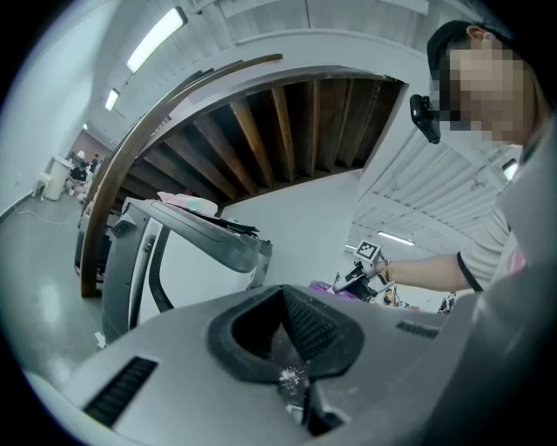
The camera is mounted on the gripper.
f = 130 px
Question: I'm trying to tell which is farther from the camera, point 379,195 or point 189,241.
Answer: Point 379,195.

Question: How far off is point 262,267 from whoever took this picture?
Answer: Approximately 117.9 cm.

Question: Taking depth into account, what's the distance between point 180,263 and point 318,236?
Answer: Approximately 142.3 cm.

Question: nearer the camera? point 318,236 or point 361,116
Answer: Point 361,116.

Question: I'd like to know the distance between point 189,241 and point 361,116.
Answer: Approximately 154.2 cm.

Question: Tell me the distance from the camera to point 296,159.
Answer: Approximately 144.8 cm.

